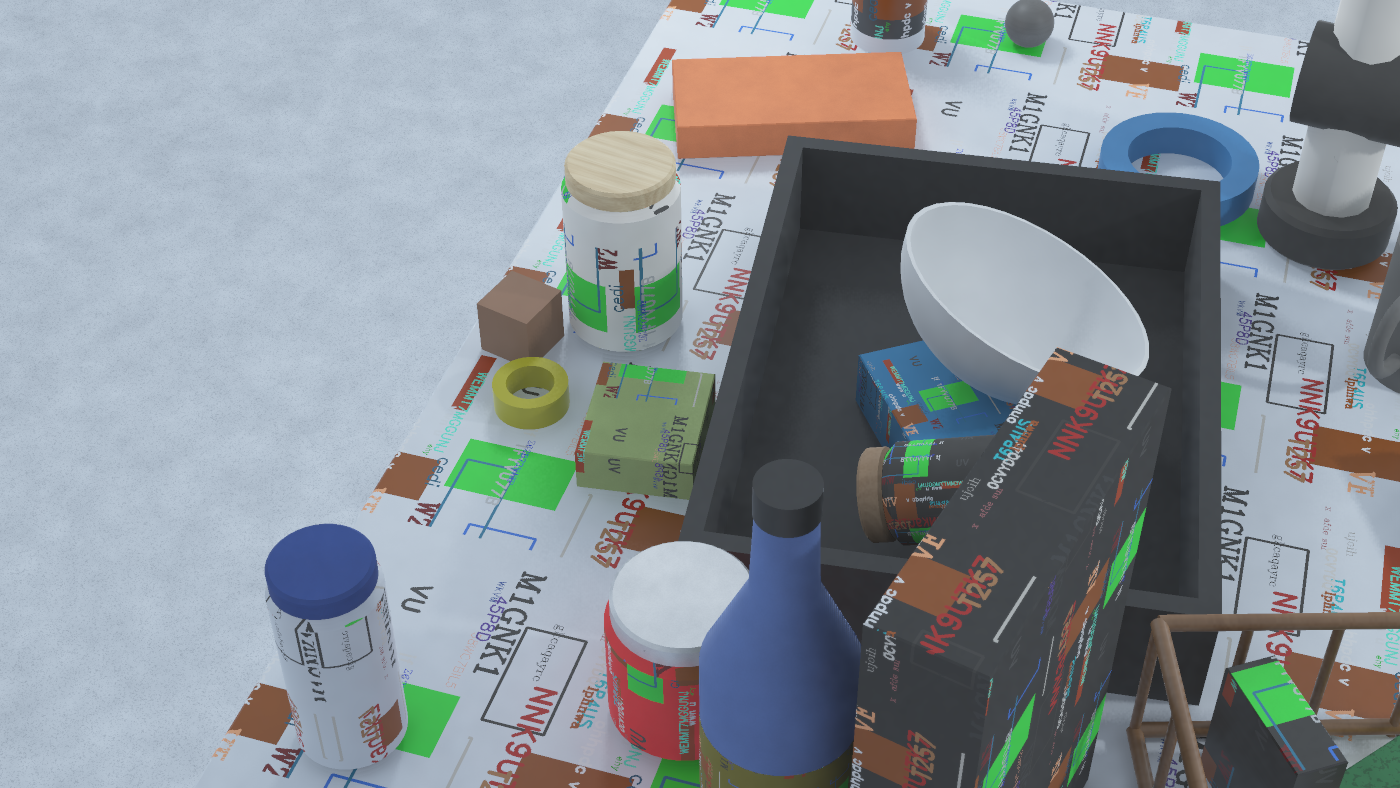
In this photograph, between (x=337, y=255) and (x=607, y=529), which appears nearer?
(x=607, y=529)

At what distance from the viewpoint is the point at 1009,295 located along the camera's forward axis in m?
1.29

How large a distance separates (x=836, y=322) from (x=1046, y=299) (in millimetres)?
150

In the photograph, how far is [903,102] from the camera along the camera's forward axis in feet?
4.94

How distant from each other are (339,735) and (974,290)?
1.645 feet

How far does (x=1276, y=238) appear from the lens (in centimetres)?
140.7

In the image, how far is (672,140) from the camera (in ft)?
4.99

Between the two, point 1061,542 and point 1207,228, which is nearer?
point 1061,542

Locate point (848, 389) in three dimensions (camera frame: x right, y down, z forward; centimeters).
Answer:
(9.8, -0.3, 130.8)

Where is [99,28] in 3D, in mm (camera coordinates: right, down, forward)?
(-902, -549, 2968)

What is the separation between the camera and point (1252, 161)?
1.46 meters

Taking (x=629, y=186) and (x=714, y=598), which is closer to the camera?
(x=714, y=598)

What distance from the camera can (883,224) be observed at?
4.653ft

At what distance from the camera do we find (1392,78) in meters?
1.31

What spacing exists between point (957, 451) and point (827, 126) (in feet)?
1.44

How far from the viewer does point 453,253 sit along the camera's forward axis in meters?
2.57

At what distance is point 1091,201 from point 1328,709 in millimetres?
412

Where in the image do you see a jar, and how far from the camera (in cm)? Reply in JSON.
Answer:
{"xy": [336, 645], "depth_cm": 101.1}
